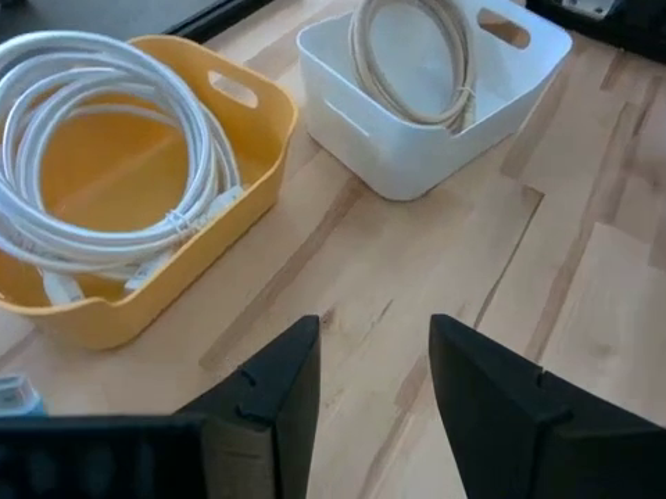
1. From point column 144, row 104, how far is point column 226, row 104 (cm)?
5.7 cm.
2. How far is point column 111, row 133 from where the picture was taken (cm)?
32.9 cm.
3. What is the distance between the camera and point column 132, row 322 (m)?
0.252 m.
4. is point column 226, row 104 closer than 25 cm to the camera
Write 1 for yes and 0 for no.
0
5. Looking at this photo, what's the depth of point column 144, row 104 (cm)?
32.0 cm.
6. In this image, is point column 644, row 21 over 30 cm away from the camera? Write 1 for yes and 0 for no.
1
